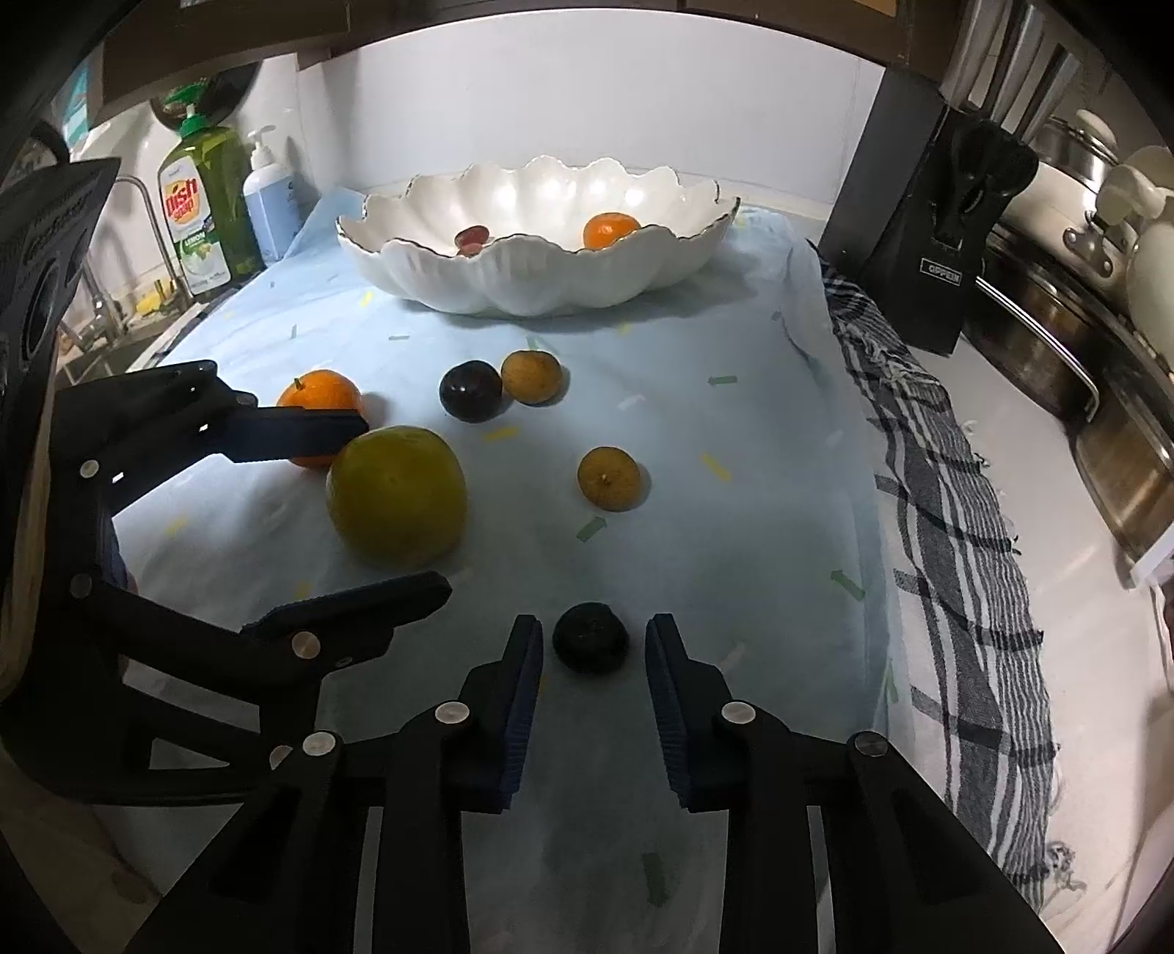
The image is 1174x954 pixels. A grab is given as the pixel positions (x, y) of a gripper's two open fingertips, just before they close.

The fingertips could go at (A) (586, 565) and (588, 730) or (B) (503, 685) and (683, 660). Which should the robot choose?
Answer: A

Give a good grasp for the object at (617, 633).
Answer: [[517, 636], [666, 645]]

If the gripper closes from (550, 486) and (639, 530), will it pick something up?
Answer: No

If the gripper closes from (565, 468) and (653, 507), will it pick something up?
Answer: Yes

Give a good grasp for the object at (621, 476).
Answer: [[575, 451], [647, 528]]

